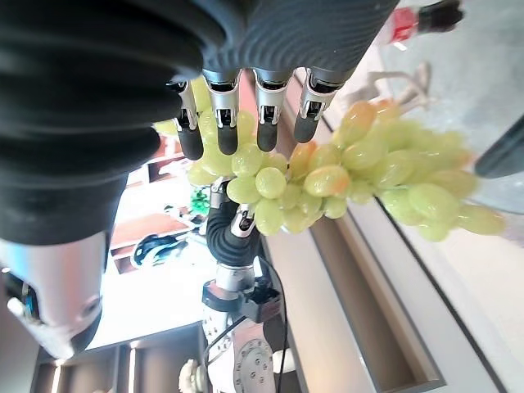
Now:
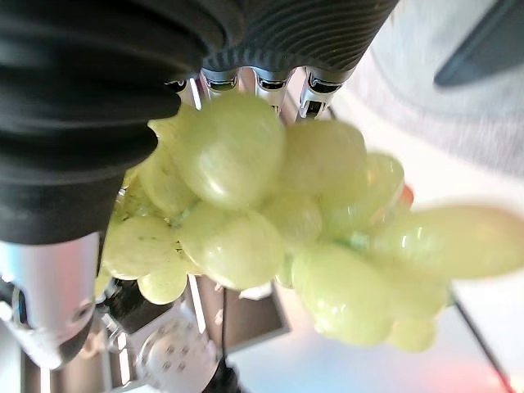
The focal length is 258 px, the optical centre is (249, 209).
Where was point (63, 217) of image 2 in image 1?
on the gripper
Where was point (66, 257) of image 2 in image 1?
on the gripper
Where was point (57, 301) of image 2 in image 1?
on the gripper
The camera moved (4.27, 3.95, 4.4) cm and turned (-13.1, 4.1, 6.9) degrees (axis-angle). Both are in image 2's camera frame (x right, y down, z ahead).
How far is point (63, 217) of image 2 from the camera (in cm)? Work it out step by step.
Match in image 1: it moves with the camera, so can't triangulate
Depth ≈ 5.3 cm
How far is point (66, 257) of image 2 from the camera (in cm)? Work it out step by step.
Match in image 1: it moves with the camera, so can't triangulate
Depth ≈ 6.0 cm
